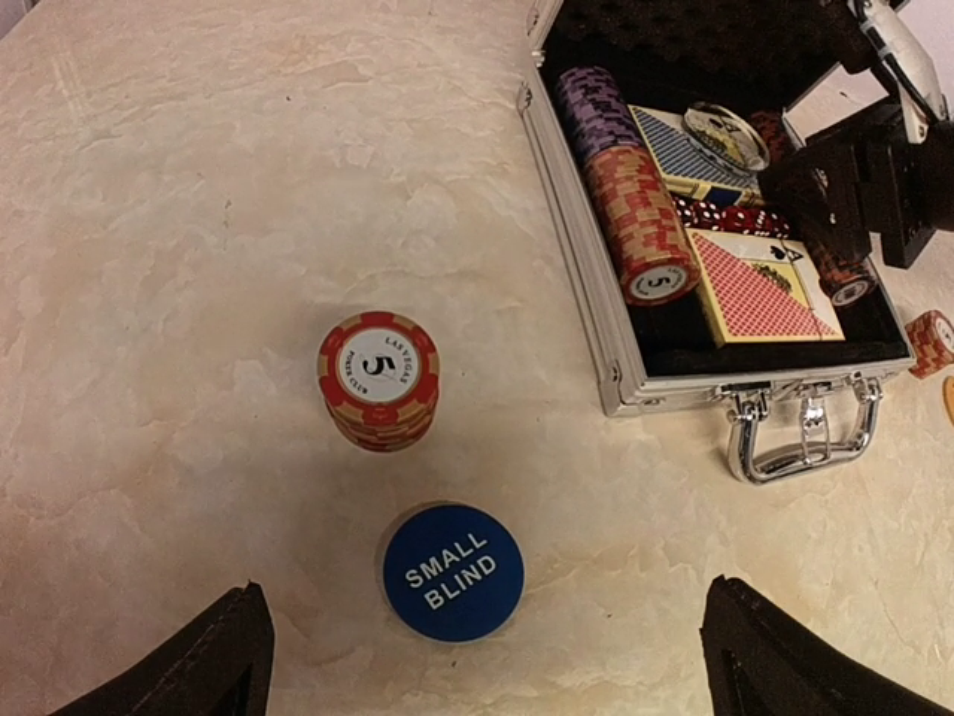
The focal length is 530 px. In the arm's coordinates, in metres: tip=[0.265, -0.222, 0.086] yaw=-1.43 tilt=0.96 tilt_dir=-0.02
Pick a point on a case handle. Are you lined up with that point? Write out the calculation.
Case handle: pixel (813, 454)
Going straight down, the gripper lands at: (432, 617)
Offset right in the image ≈ 0.175 m
Offset up in the image ≈ 0.057 m
Image right, in the arm's axes = (cos(yaw), sin(yaw)) = (cos(-1.43), sin(-1.43)) = (0.140, -0.990)
Image up, in the arm's axes = (-sin(yaw), cos(yaw)) = (0.990, 0.140)
Move = offset right * image right + offset up * image up = 0.175 * (0.140, -0.990) + 0.057 * (0.990, 0.140) = (0.081, -0.165) m
New position = tip + move = (0.265, -0.222) + (0.081, -0.165) = (0.346, -0.387) m
Length of the move = sqrt(0.081^2 + (-0.165)^2) = 0.184 m
Lined up (within 0.02 m)? 0.184 >= 0.02, so no
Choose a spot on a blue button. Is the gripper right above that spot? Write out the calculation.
Blue button: pixel (452, 558)
Going straight down, the gripper lands at: (432, 617)
Offset right in the image ≈ 0.007 m
Offset up in the image ≈ 0.021 m
Image right, in the arm's axes = (cos(yaw), sin(yaw)) = (cos(-1.43), sin(-1.43)) = (0.140, -0.990)
Image up, in the arm's axes = (-sin(yaw), cos(yaw)) = (0.990, 0.140)
Move = offset right * image right + offset up * image up = 0.007 * (0.140, -0.990) + 0.021 * (0.990, 0.140) = (0.022, -0.004) m
New position = tip + move = (0.265, -0.222) + (0.022, -0.004) = (0.287, -0.226) m
Length of the move = sqrt(0.022^2 + (-0.004)^2) = 0.022 m
Lined up (within 0.02 m)? 0.022 >= 0.02, so no
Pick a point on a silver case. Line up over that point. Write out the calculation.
Silver case: pixel (628, 391)
Going straight down, the gripper lands at: (432, 617)
Offset right in the image ≈ 0.070 m
Offset up in the image ≈ 0.079 m
Image right, in the arm's axes = (cos(yaw), sin(yaw)) = (cos(-1.43), sin(-1.43)) = (0.140, -0.990)
Image up, in the arm's axes = (-sin(yaw), cos(yaw)) = (0.990, 0.140)
Move = offset right * image right + offset up * image up = 0.070 * (0.140, -0.990) + 0.079 * (0.990, 0.140) = (0.088, -0.058) m
New position = tip + move = (0.265, -0.222) + (0.088, -0.058) = (0.353, -0.280) m
Length of the move = sqrt(0.088^2 + (-0.058)^2) = 0.105 m
Already lined up (within 0.02 m)? 0.105 >= 0.02, so no
